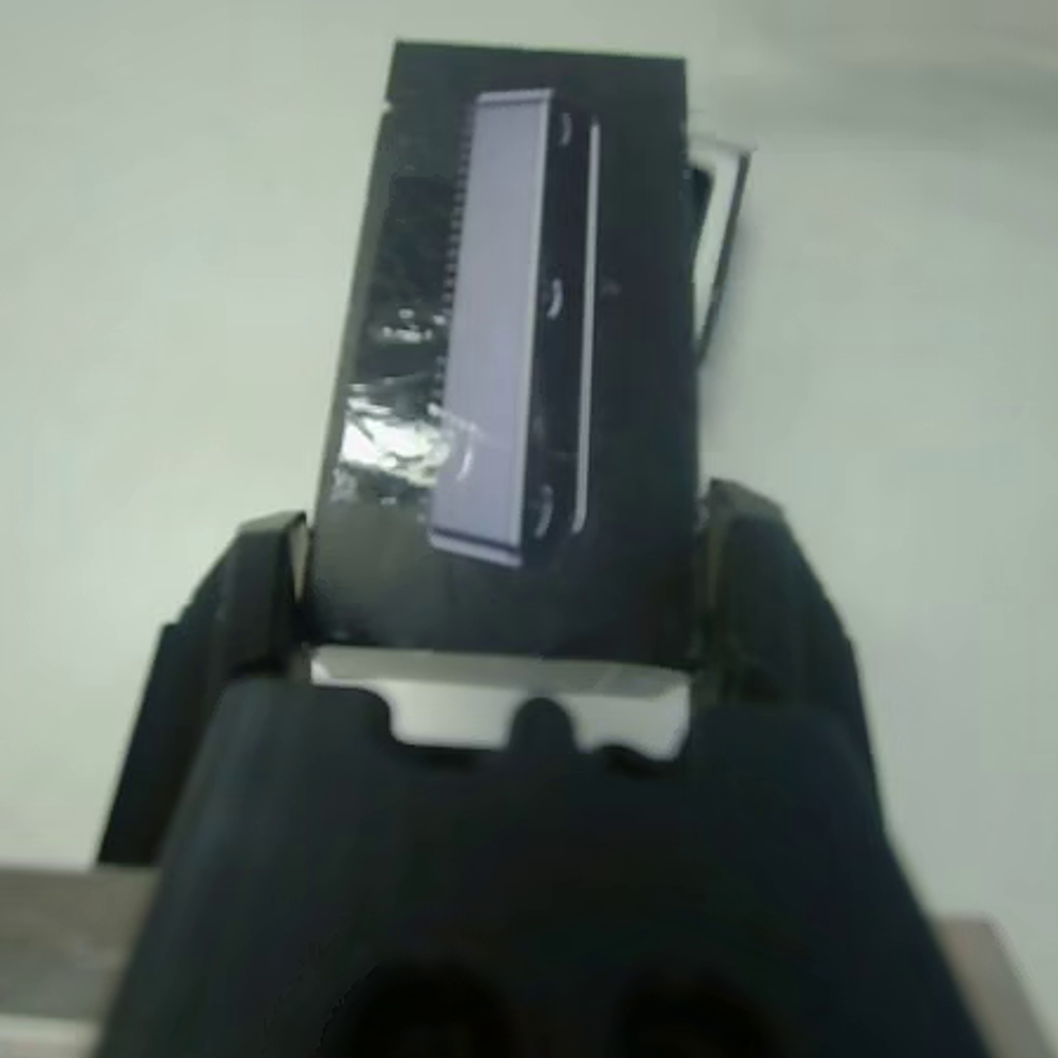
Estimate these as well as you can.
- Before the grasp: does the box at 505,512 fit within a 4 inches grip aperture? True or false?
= True.
